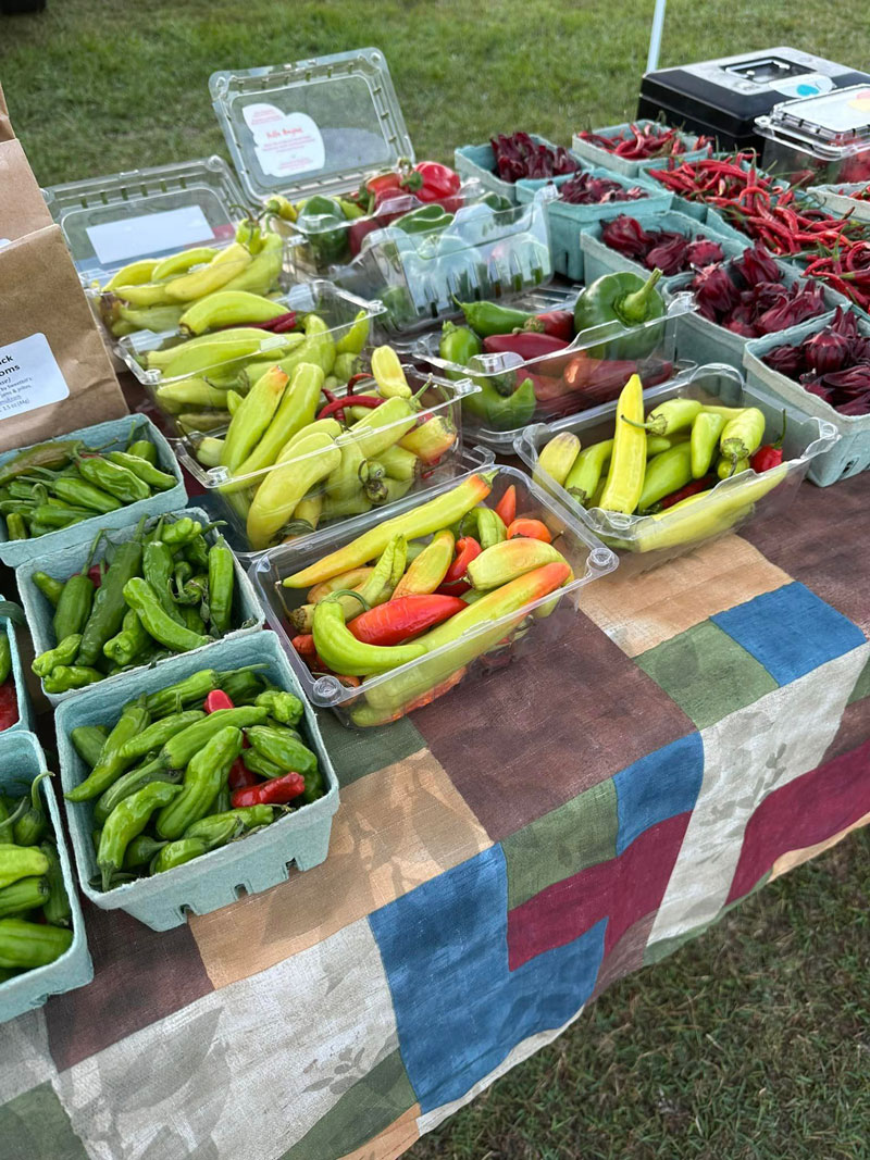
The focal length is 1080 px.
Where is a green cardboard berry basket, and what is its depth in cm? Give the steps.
Pixel: (223, 862)
Edges: (188, 653), (207, 913)
Size in the image = sqrt((207 - 188)^2 + (913 - 653)^2) = 261 px
Physical size: about 12.3 cm
Depth = focal length * physical size / size in the image = 1080 * 12.3 / 261 = 50.9 cm
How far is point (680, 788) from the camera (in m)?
0.619
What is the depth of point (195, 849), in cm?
48.2
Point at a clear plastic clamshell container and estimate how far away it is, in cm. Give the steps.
Pixel: (448, 656)
Edges: (288, 656), (611, 554)
Size in the image = sqrt((611 - 288)^2 + (656 - 554)^2) = 339 px
Physical size: about 19.3 cm
Depth = focal length * physical size / size in the image = 1080 * 19.3 / 339 = 61.5 cm
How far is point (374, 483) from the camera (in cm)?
68.1
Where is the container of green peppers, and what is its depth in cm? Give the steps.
Pixel: (174, 790)
Edges: (90, 899), (290, 670)
Size in the image = sqrt((290 - 90)^2 + (899 - 670)^2) = 304 px
Physical size: about 14.3 cm
Depth = focal length * physical size / size in the image = 1080 * 14.3 / 304 = 50.8 cm
